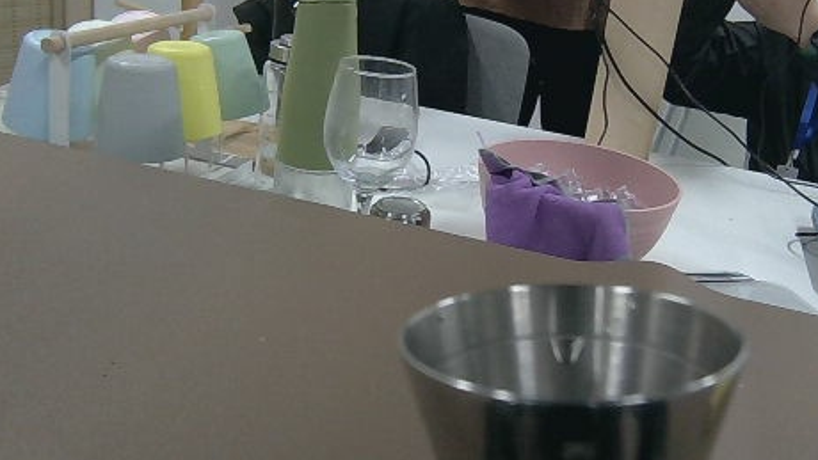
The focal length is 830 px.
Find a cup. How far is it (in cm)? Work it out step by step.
Position in the image: (525, 443)
Edges: (433, 443), (712, 443)
Span in the image = 712 - 433 = 279 px
Physical span ~ 4.1 cm
Depth = focal length * physical span / span in the image = 830 * 4.1 / 279 = 12.2 cm
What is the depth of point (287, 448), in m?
0.356
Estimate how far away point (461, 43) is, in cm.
138.1
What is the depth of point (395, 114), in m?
0.650
